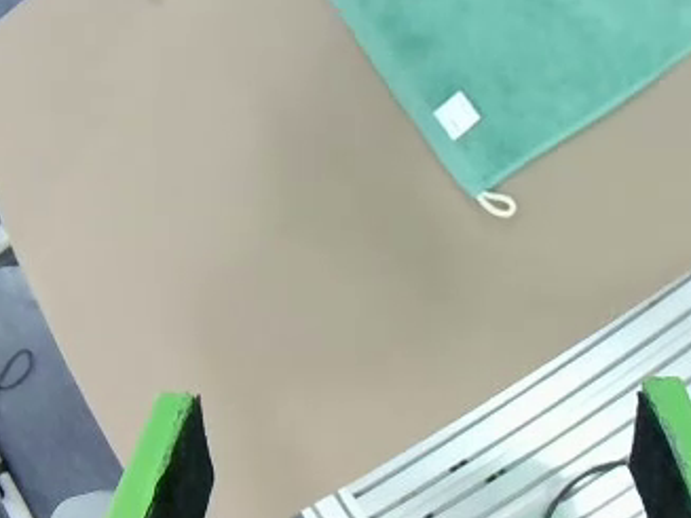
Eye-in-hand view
what's the real distance the spot at pixel [531, 244] to the spot at pixel [239, 119]
=> 28.9 cm
How far does the spot at pixel [239, 119] lie from the point of view of this shot?
=> 70.3 cm
Roughly how much farther back than the spot at pixel [531, 244] is the spot at pixel [607, 464]?
=> 10.2 cm
What's the spatial distance between the spot at pixel [75, 100] and the spot at pixel [535, 402]?
=> 56.3 cm
Tell me how far into the scene the spot at pixel [533, 85] sits, measured from the camera.
=> 64.9 cm
